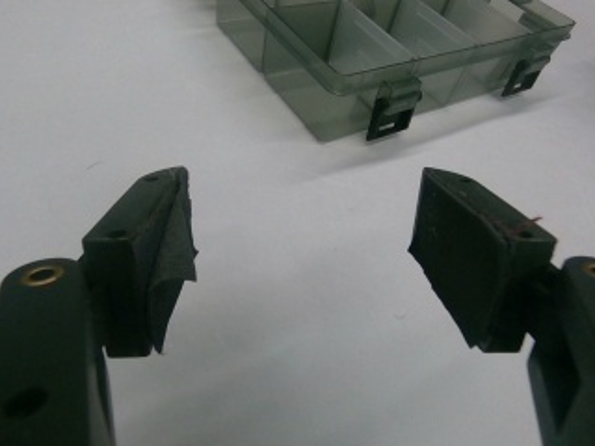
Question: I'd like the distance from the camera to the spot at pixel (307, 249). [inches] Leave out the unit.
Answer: 6.7

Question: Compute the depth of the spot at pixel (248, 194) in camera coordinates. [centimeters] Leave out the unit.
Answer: 18.2

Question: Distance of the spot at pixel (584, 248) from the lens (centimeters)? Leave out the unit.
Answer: 20.3

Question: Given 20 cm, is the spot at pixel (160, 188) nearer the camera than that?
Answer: Yep.

